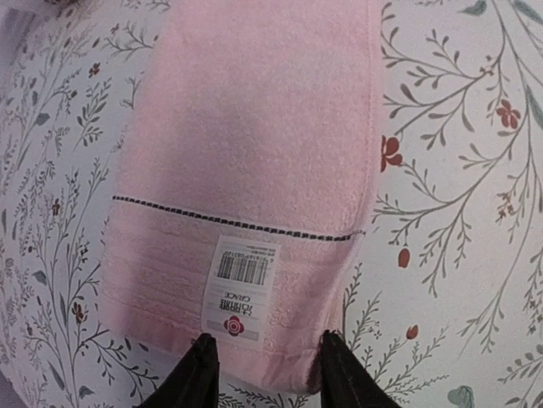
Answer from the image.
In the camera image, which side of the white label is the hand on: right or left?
Right.

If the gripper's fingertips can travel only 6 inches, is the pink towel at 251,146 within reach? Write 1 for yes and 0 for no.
1

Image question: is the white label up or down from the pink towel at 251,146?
Down.

